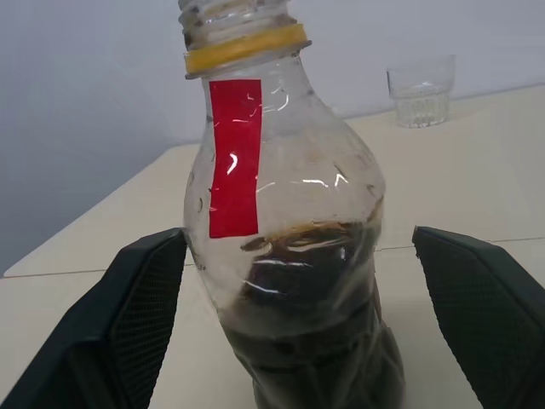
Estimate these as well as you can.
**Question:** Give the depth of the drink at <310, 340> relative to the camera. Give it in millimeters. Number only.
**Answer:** 91

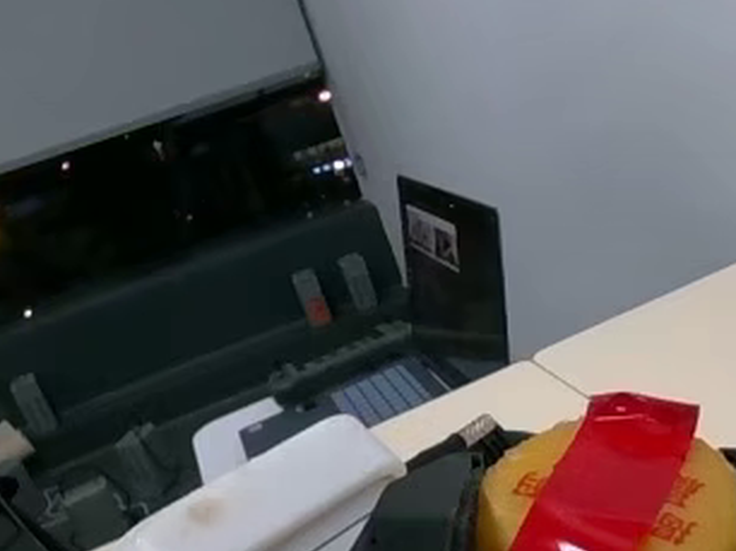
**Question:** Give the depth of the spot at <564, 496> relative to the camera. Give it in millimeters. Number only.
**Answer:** 79

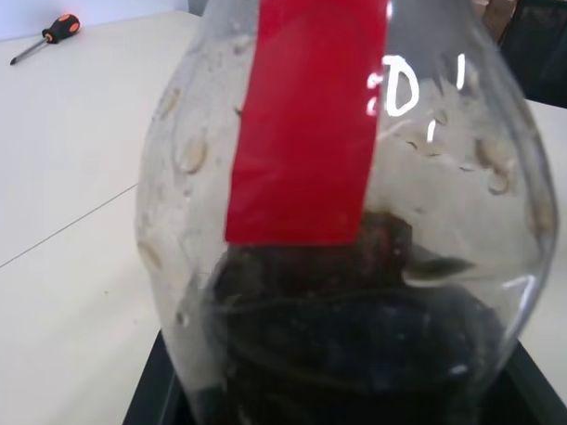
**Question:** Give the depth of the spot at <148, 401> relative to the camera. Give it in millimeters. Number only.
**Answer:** 61

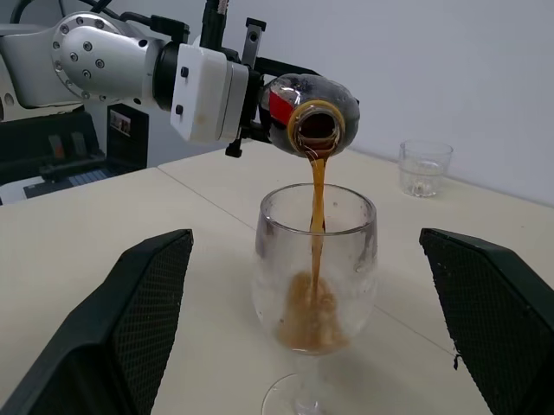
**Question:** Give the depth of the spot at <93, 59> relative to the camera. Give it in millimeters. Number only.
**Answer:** 228

